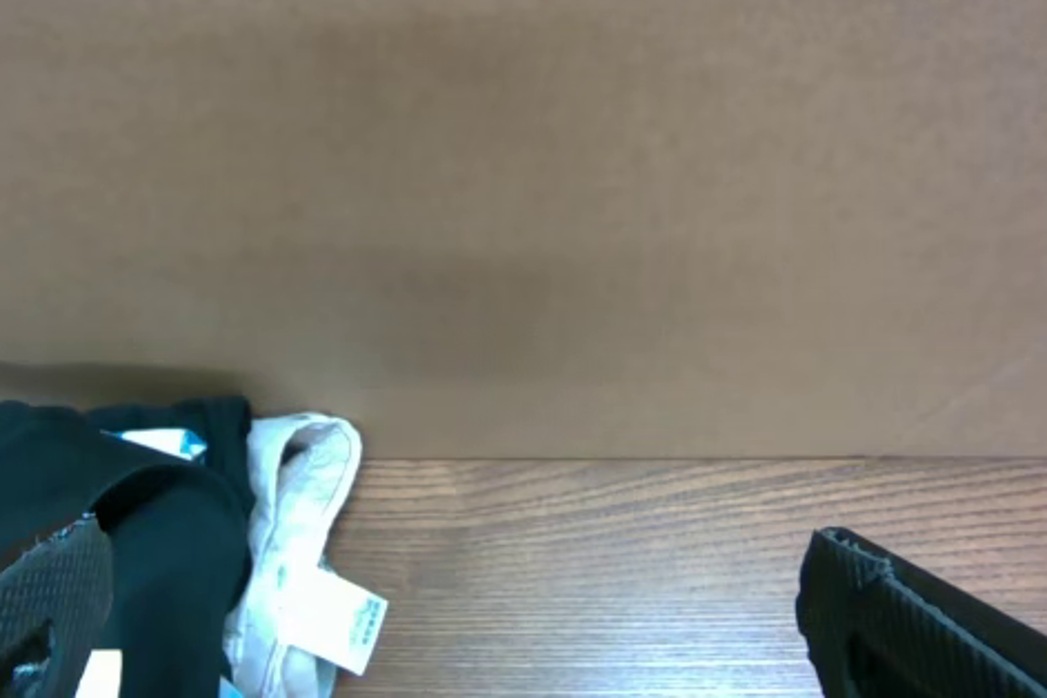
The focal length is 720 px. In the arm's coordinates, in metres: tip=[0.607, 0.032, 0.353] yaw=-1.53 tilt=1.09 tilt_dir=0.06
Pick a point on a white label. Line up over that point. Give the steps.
White label: pixel (334, 612)
Spot straight below the gripper: below the picture
Error right in the picture: about -0.074 m
Error up in the picture: about 0.057 m
Picture right, in the arm's axes = (cos(yaw), sin(yaw)) = (cos(-1.53), sin(-1.53)) = (0.041, -0.999)
Picture up, in the arm's axes = (-sin(yaw), cos(yaw)) = (0.999, 0.041)
Move = error right * picture right + error up * picture up = -0.074 * (0.041, -0.999) + 0.057 * (0.999, 0.041) = (0.054, 0.076) m
New position = tip + move = (0.607, 0.032) + (0.054, 0.076) = (0.661, 0.108) m
Distance to move = sqrt(0.054^2 + 0.076^2) = 0.093 m
Lined up already (within 0.02 m)? 0.093 >= 0.02, so no
